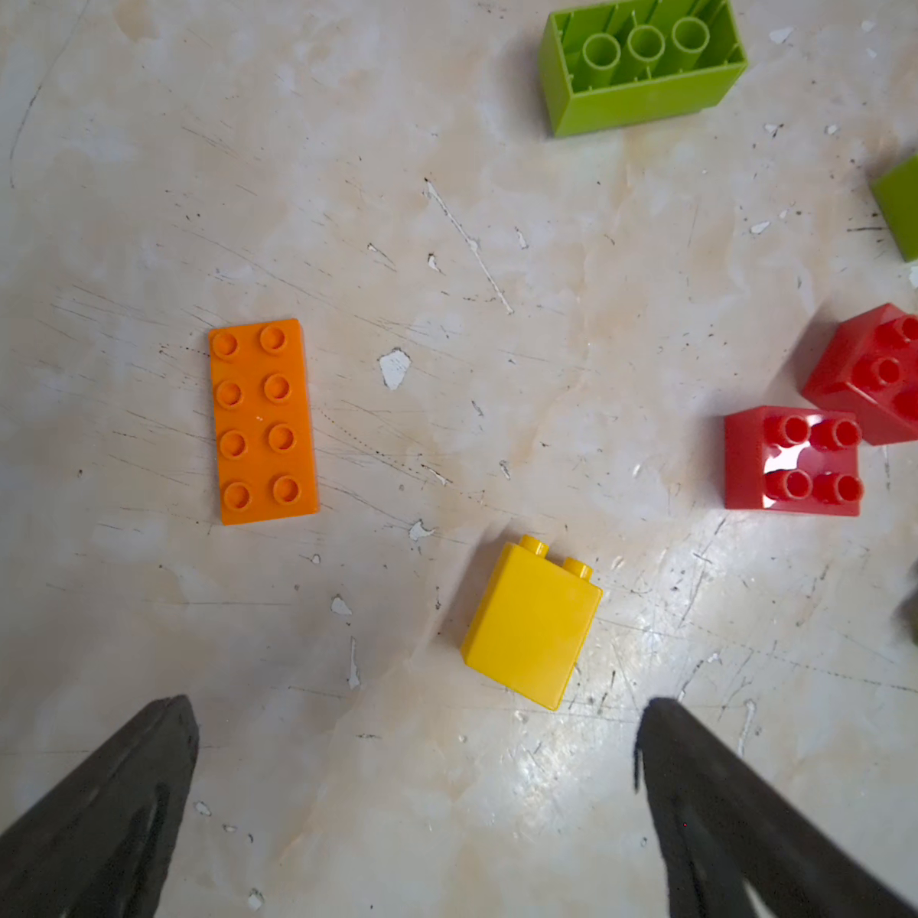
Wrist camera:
**Give the distance from the end effector fingertips to the orange brick seen at [265, 420].
1) 215 millimeters 2) 54 millimeters 3) 107 millimeters 4) 27 millimeters**
3) 107 millimeters

**So is the yellow brick seen at [532, 627] left of the fingers, or right of them?
1) right 2) left**
1) right

**How far must the end effector move forward until its tips are level with the yellow brick seen at [532, 627]?
1) 56 millimeters 2) 94 millimeters**
1) 56 millimeters

